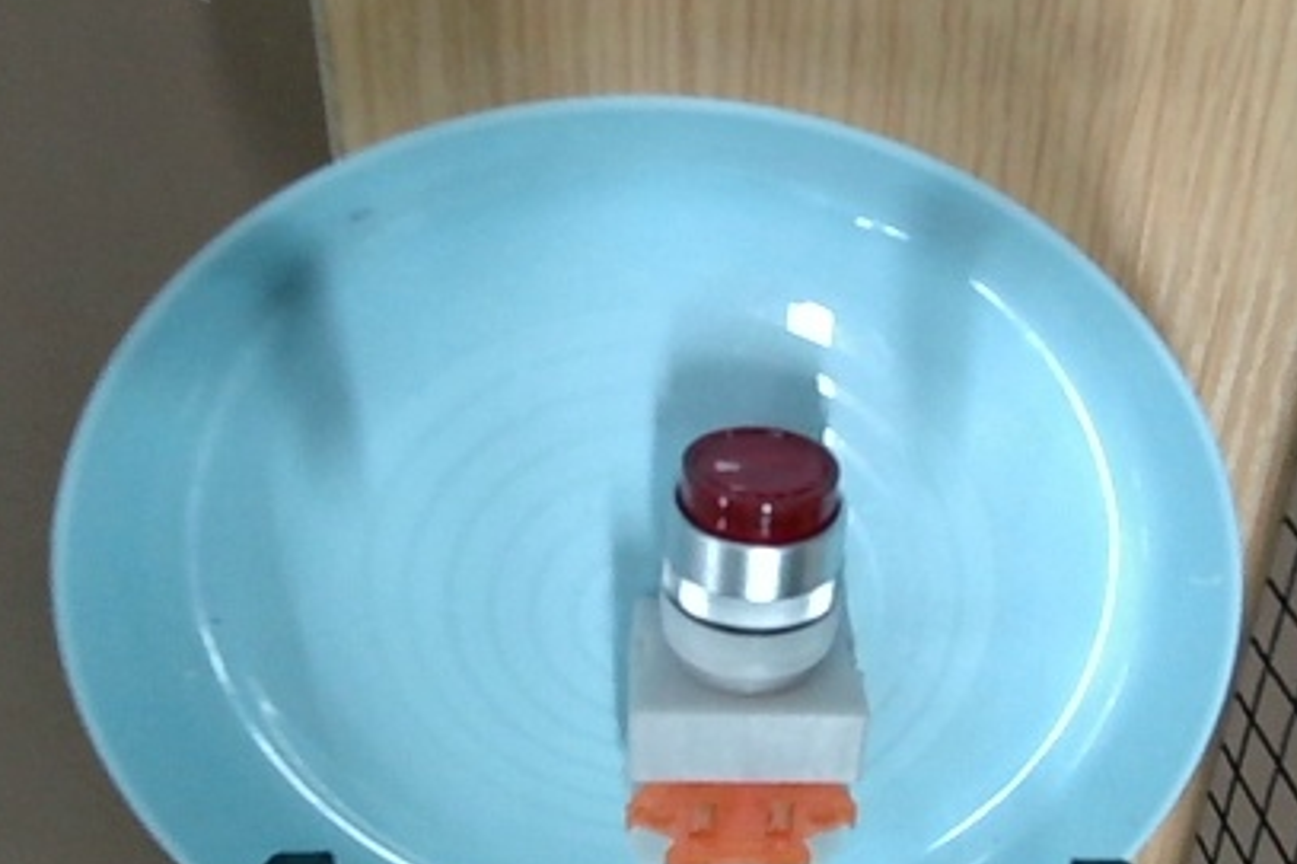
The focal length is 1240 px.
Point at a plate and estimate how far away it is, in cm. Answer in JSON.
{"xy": [361, 607], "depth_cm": 20.8}
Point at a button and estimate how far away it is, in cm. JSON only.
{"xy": [756, 607], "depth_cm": 17.8}
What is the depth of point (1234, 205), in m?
0.19
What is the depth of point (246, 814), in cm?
21.8
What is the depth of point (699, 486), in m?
0.18
